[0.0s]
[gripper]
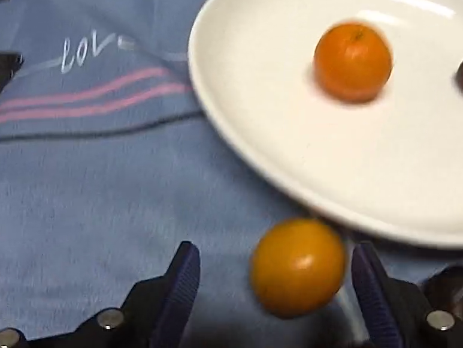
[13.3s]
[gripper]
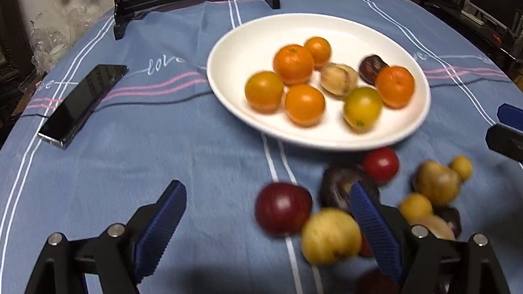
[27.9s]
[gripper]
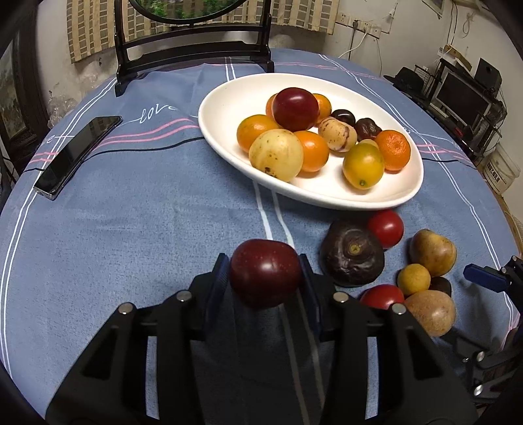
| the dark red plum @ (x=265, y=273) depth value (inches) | 3.6 |
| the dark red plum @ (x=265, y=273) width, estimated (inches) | 1.5 |
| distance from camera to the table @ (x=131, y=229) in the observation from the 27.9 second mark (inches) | 5.1 |
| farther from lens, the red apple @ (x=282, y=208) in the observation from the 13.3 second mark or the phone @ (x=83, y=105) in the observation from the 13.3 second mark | phone |
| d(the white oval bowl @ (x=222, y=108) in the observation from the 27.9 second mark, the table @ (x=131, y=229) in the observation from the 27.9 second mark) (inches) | 6.4 |
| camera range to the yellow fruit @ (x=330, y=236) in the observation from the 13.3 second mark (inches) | 4.8 |
